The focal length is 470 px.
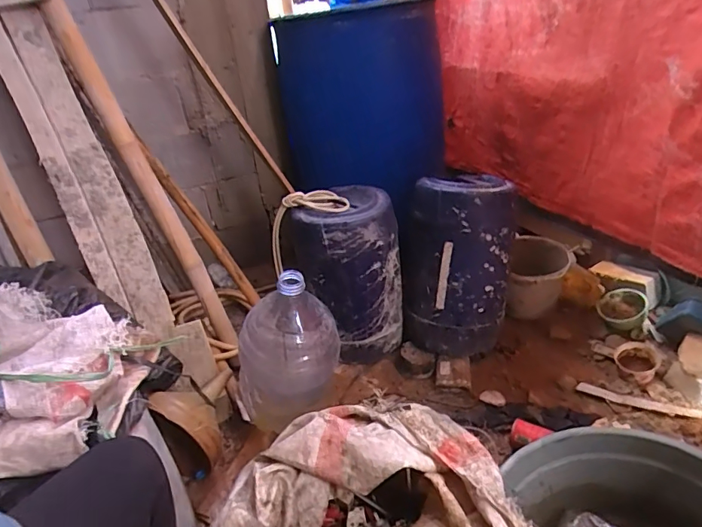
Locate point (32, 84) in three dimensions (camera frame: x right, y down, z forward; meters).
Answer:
(-0.733, -0.411, 1.071)

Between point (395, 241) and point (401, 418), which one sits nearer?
point (401, 418)

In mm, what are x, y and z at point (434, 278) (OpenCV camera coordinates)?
(241, 42, 1339)

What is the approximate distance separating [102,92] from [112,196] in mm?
276

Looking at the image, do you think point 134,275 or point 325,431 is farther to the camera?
point 134,275

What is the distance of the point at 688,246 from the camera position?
4.264 feet

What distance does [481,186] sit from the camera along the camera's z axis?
1.29m

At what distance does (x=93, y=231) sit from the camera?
120.9 cm

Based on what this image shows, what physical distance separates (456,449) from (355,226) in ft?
2.02

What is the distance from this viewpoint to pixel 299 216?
131.8cm

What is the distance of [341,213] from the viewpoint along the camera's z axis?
128.7 centimetres

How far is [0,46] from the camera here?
105.2 centimetres

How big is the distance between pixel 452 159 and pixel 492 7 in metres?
0.64

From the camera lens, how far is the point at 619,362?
4.461 ft

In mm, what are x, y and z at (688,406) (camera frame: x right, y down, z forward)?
(869, 367, 1200)

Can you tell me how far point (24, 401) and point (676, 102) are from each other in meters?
1.61

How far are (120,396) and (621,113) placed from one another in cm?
150.5

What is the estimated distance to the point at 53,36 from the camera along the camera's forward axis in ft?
3.65

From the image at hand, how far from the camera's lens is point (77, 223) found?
3.901 ft

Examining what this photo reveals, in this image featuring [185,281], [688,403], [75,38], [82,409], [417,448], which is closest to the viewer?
[82,409]

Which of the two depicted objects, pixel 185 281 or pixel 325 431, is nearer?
pixel 325 431

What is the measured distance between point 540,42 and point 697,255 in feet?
3.06

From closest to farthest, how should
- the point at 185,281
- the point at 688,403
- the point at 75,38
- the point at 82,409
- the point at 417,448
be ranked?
1. the point at 82,409
2. the point at 417,448
3. the point at 75,38
4. the point at 688,403
5. the point at 185,281
